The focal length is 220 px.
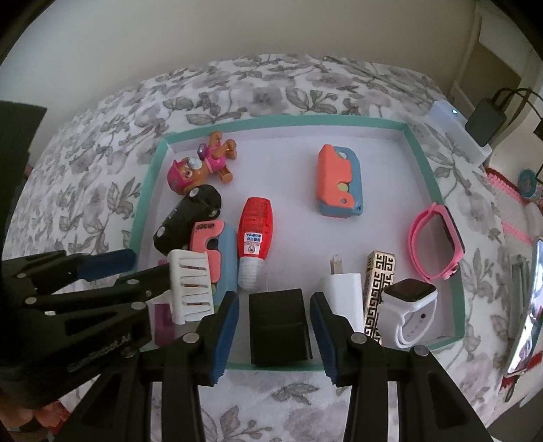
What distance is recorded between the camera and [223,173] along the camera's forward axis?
8.10 inches

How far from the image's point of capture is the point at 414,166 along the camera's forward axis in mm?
196

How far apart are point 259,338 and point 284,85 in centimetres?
33.6

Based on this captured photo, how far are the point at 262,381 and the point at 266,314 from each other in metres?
0.07

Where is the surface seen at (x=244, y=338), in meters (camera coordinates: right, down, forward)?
(-0.021, 0.092, 0.153)

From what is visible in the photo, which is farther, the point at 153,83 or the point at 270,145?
the point at 153,83

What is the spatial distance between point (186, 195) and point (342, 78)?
311 millimetres

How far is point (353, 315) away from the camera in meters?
0.12

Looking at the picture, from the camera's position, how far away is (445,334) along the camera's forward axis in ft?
0.41

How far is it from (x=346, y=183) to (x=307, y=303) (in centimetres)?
10.7

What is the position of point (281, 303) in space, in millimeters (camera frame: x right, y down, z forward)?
(7, 55, 137)

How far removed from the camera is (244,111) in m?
0.27

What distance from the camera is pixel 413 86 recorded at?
28.5cm

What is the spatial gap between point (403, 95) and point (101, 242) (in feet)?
1.63

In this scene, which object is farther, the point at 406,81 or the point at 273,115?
the point at 406,81

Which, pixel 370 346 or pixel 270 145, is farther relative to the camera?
pixel 270 145

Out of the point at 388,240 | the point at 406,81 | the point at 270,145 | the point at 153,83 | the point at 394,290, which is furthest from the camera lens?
the point at 153,83

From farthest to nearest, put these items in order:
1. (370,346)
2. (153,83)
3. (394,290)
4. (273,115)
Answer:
(153,83) → (273,115) → (394,290) → (370,346)

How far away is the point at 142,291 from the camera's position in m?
0.10

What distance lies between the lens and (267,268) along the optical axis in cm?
17.6

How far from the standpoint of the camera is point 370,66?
31.5cm

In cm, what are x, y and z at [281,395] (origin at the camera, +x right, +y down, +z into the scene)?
(0.8, 13.7, 13.1)

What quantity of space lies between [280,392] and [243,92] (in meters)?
0.36
